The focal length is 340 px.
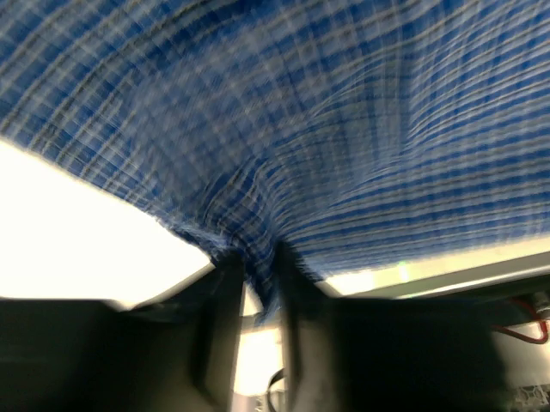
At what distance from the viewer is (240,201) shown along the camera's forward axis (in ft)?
0.433

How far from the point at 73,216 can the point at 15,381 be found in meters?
0.157

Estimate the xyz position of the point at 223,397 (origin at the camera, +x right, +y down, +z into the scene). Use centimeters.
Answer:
(-1.3, 4.6, 8.2)

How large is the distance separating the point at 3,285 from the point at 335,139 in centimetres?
24.5

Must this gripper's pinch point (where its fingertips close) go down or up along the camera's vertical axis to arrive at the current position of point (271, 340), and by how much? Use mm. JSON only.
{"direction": "down", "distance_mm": 103}

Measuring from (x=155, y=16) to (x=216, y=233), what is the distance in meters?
0.078

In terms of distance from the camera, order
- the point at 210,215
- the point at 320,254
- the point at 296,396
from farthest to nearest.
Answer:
the point at 320,254 → the point at 210,215 → the point at 296,396

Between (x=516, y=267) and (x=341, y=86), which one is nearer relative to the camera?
(x=341, y=86)

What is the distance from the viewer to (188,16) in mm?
88

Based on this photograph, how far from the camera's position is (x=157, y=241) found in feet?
0.604

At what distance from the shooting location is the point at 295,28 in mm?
91

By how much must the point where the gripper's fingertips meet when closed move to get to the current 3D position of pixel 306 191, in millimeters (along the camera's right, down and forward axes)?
(19, -24, -12)

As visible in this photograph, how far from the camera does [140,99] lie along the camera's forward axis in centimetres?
10.5

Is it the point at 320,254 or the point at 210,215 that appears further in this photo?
the point at 320,254

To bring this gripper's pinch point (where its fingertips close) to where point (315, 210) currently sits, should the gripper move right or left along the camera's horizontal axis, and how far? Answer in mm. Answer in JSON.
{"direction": "right", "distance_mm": 24}

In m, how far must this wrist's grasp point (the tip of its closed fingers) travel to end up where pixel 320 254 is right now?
0.031

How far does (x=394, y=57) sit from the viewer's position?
0.323ft

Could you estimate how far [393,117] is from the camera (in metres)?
0.115

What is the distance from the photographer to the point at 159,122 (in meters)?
0.112

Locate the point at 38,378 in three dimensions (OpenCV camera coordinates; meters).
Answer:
(-0.021, 0.015, 0.030)

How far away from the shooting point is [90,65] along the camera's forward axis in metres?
0.097

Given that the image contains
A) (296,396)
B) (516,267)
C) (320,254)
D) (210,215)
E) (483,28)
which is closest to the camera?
(296,396)

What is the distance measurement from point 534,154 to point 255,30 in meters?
0.111

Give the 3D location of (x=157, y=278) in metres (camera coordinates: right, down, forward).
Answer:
(-0.077, 0.046, 0.221)

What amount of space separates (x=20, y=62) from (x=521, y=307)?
1.063 feet

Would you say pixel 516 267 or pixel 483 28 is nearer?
pixel 483 28
